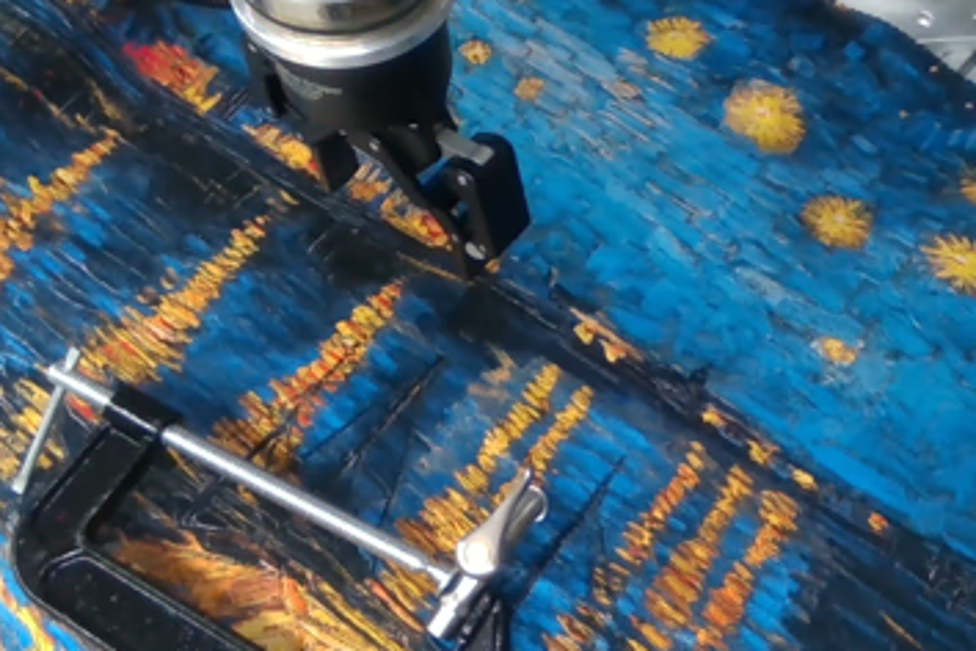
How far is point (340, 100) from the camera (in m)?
0.51
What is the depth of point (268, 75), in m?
0.59
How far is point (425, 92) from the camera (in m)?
0.53
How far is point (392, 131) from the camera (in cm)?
55.3
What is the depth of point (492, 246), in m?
0.57
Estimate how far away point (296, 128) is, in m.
0.62
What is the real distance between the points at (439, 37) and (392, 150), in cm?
6.2
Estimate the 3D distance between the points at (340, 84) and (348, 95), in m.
0.007
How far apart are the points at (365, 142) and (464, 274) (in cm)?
9.0
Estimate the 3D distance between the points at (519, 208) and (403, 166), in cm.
5.4
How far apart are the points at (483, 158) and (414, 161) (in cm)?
4.0
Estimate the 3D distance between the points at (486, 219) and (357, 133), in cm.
7.6
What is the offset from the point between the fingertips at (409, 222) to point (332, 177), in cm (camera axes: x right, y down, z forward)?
-4.0, -2.3, 0.1
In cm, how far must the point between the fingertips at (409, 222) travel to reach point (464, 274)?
5.1
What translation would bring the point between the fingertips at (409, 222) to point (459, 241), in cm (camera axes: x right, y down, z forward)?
3.4, 1.4, -5.7
